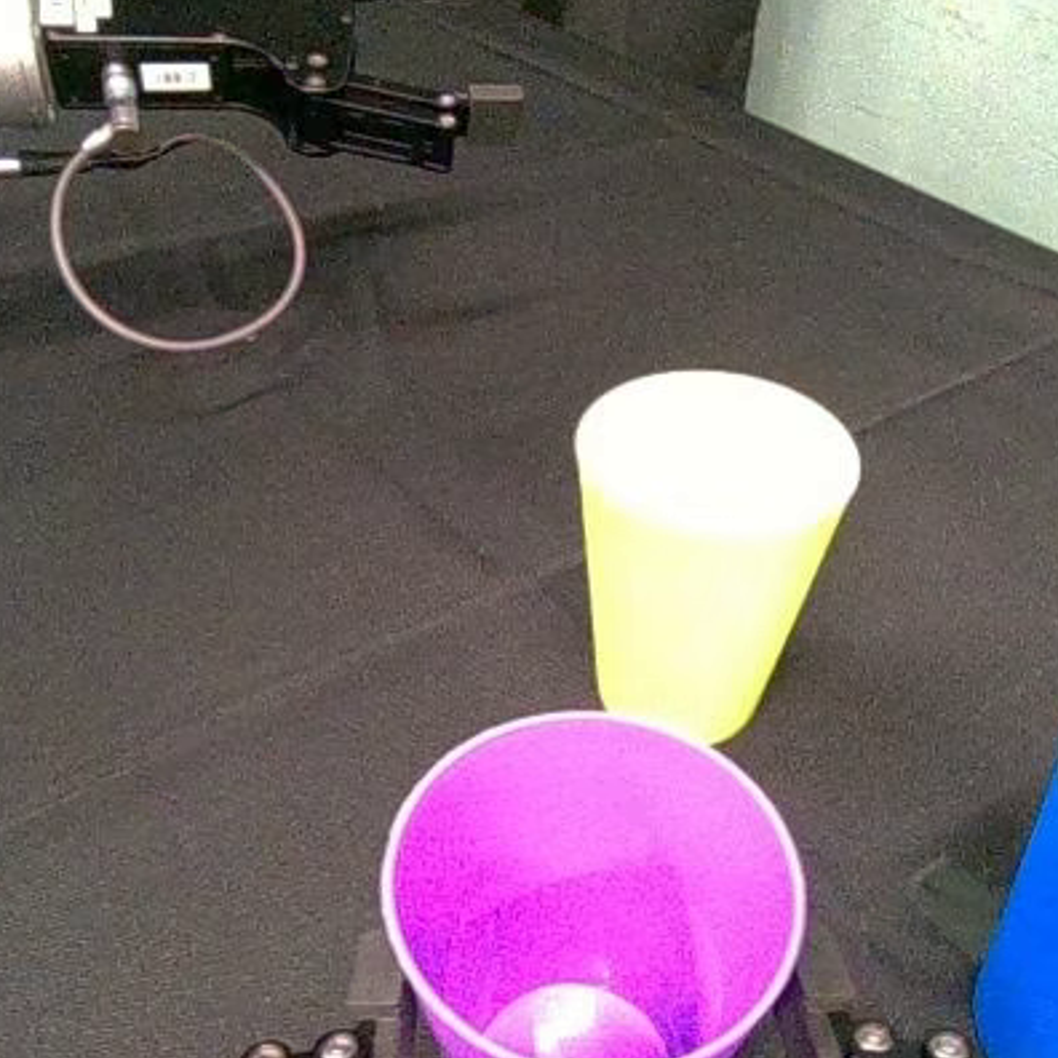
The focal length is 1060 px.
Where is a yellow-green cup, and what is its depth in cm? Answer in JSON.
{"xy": [717, 476], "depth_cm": 25.0}
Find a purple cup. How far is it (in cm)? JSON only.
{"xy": [591, 883], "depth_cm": 19.0}
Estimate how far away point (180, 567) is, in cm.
32.9
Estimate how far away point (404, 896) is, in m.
0.17
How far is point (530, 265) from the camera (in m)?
0.48
